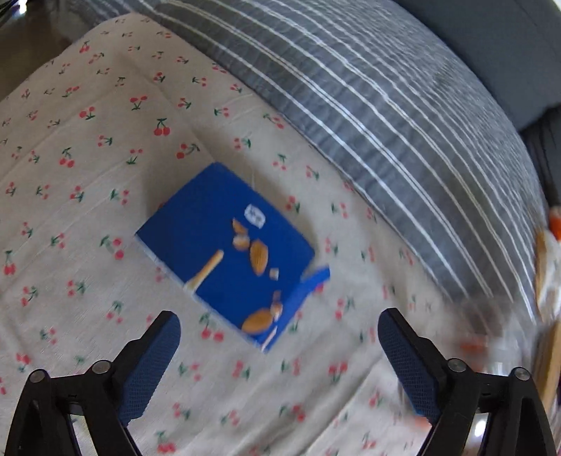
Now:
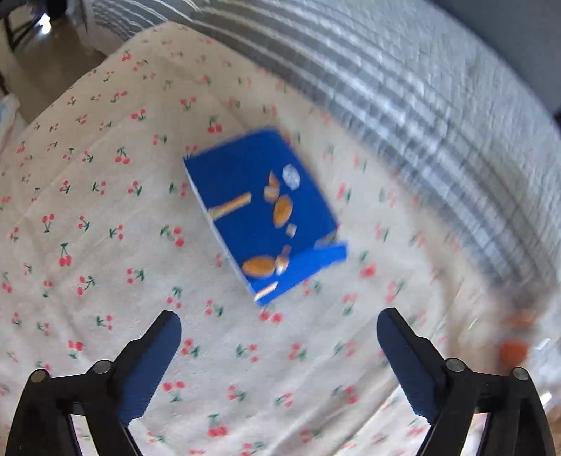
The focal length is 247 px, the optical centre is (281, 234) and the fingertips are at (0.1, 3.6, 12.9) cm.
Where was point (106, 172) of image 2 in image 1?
[50, 174]
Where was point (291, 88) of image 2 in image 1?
[248, 89]
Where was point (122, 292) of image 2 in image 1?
[64, 304]
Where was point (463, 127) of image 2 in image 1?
[427, 138]
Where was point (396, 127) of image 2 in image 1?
[355, 135]
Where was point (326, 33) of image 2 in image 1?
[292, 35]
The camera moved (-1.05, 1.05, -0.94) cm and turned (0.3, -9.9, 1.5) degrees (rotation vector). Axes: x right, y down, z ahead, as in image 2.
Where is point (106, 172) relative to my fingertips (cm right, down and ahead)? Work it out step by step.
Match in image 1: (50, 174)
Lens distortion: too large to triangulate
Depth by eye ≈ 15.8 cm
Right of the camera ≈ -14.1 cm
Down from the camera ≈ -5.0 cm
From the fingertips = (right, down, depth) - fingertips = (-14.1, -5.0, 15.8) - (0.1, 3.6, 12.9) = (-14.2, -8.6, 2.9) cm
Is that point where the fingertips would close? no
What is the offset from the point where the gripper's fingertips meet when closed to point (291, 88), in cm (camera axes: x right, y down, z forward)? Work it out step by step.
Match in image 1: (248, 89)
Lens distortion: too large to triangulate
Depth by eye ≈ 21.8 cm
Right of the camera ≈ 1.1 cm
Down from the camera ≈ -14.7 cm
From the fingertips = (right, down, depth) - fingertips = (1.1, -14.7, 21.8) - (0.1, 3.6, 12.9) = (1.0, -18.3, 8.9) cm
Is that point where the fingertips would close? no
